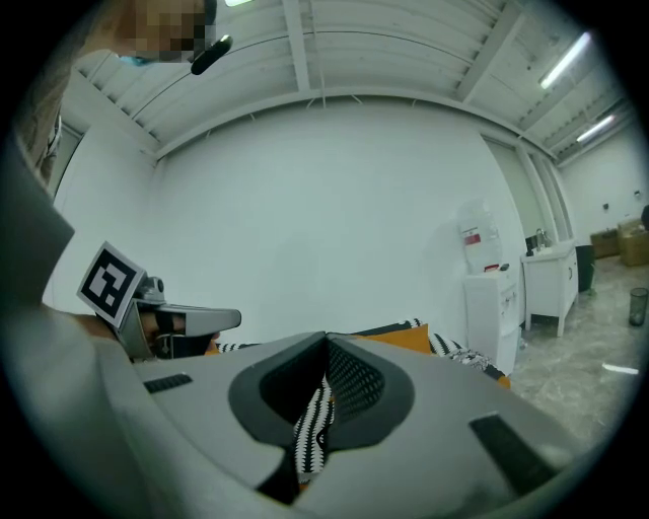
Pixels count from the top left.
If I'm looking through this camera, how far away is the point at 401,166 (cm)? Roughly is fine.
104 cm
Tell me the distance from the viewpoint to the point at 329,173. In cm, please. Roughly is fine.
106 cm
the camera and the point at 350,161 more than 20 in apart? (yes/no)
Yes
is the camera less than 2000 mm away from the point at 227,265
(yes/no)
Yes
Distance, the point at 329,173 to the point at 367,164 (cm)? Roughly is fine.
31 cm
